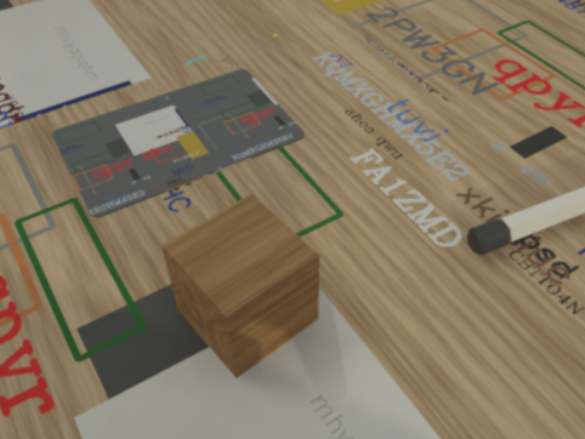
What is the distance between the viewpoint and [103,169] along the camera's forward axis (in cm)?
24.2

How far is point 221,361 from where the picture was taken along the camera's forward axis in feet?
0.617

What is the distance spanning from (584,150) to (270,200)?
4.86 inches

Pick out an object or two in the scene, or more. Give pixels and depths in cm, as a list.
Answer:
- card [172,140]: 25.3 cm
- cube [244,283]: 16.9 cm
- pencil [581,200]: 21.6 cm

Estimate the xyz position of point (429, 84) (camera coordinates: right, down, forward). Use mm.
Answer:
(59, -59, 277)

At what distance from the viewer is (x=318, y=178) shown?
0.238 meters

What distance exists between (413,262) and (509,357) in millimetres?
42

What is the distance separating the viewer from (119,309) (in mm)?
201

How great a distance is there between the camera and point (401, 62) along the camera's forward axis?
0.945ft

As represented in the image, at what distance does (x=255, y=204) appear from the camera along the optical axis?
18.8 centimetres

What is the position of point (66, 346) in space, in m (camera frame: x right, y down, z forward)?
(-0.066, 0.037, 0.193)

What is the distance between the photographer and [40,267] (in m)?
0.213

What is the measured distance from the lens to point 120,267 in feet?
0.696

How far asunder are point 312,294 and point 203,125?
10.3 centimetres
